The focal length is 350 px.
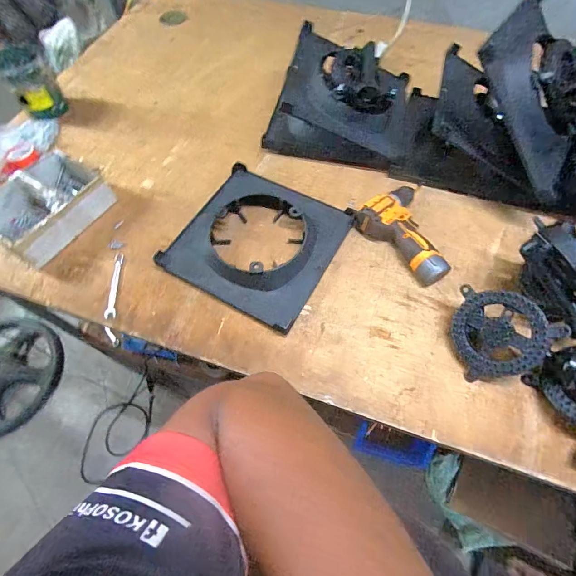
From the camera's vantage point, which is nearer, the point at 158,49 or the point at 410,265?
the point at 410,265

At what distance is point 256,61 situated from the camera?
950mm

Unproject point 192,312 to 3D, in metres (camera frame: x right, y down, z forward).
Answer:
(-0.176, 0.046, 0.639)

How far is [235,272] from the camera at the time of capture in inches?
24.79

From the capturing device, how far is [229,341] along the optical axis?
2.014 feet

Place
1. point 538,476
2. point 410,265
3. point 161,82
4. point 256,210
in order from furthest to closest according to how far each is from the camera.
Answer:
point 161,82, point 256,210, point 410,265, point 538,476

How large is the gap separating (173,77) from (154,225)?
0.521 m

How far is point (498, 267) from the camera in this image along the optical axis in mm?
672

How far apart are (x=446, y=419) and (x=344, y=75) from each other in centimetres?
68.0

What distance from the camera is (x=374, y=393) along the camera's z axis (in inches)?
22.44

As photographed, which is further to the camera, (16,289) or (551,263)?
(16,289)

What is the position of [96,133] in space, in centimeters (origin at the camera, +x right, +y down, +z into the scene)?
(-47.9, -38.7, 86.7)

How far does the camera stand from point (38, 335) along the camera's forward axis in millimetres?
1481

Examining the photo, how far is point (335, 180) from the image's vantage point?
0.812m

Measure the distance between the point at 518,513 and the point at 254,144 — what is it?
124.9cm

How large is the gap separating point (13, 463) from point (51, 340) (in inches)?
18.72

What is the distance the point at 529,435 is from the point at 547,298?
22.1 cm

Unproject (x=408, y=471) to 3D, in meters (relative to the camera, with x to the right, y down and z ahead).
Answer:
(0.354, 0.536, 1.013)

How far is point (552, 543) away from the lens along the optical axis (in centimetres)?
94.0

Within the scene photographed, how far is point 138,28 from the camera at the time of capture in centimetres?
110.3

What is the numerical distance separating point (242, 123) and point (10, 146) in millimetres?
534

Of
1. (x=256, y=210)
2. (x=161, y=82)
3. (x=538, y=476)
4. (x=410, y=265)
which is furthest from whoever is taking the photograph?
(x=161, y=82)

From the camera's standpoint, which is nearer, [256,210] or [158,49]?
[256,210]
